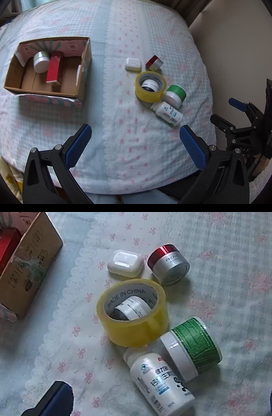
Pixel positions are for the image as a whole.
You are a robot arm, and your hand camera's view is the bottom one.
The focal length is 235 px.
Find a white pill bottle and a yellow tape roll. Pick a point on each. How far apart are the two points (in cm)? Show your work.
White pill bottle: at (164, 387), depth ≈ 26.8 cm
Yellow tape roll: at (137, 330), depth ≈ 28.7 cm
Difference across the image ≈ 7.5 cm
Depth difference = 28.7 - 26.8 = 1.9 cm
Straight-line distance = sqrt(difference across the image^2 + depth difference^2) = sqrt(7.5^2 + 1.9^2) = 7.7 cm
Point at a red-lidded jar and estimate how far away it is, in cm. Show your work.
Location: (170, 264)
Edges: (156, 249), (179, 280)
Size in pixels = sqrt((179 - 156)^2 + (280 - 249)^2) = 39 px
True size ≈ 6.0 cm
Distance = focal length * true size / size in pixels = 235 * 6.0 / 39 = 36.2 cm
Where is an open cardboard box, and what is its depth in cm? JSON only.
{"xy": [32, 282], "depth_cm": 35.4}
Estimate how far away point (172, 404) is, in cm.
25.8
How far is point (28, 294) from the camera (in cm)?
35.5
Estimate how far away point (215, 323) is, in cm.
34.3
